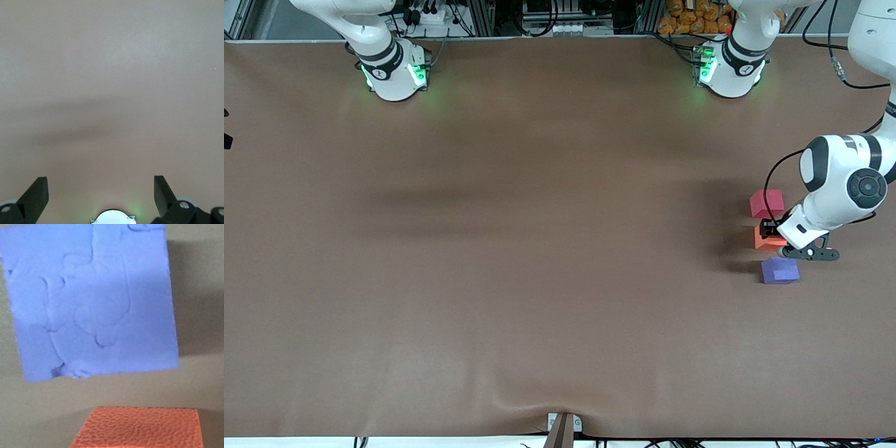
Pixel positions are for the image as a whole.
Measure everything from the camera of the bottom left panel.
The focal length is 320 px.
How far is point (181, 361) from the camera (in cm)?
18.2
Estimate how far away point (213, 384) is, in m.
0.184
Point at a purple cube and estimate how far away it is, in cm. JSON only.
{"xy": [91, 307], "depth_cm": 11.4}
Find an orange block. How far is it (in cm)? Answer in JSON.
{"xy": [137, 442], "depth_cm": 14.4}
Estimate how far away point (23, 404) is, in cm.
19.0
